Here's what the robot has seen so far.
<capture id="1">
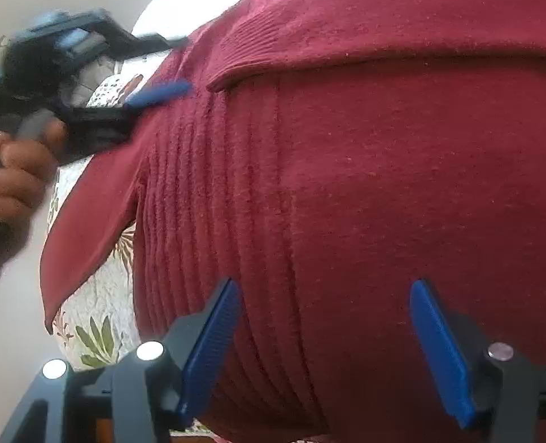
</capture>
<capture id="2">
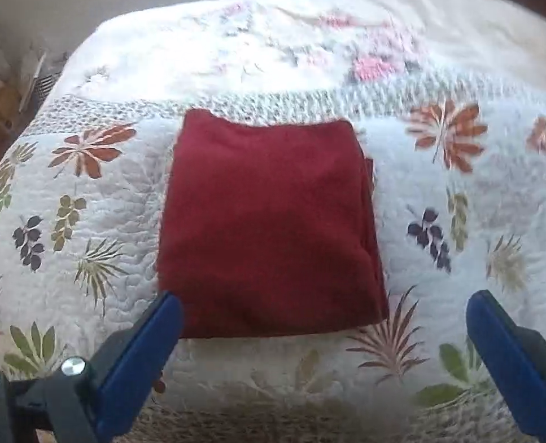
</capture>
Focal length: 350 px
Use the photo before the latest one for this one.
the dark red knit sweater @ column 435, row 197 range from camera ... 16.7 cm.
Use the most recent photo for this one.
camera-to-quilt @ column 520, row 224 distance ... 44.5 cm.
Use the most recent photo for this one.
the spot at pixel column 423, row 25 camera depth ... 94.6 cm.
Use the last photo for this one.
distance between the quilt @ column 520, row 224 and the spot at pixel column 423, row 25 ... 84.9 cm.
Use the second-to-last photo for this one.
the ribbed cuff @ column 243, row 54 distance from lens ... 26.2 cm.
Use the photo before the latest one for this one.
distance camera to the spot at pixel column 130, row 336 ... 41.0 cm.
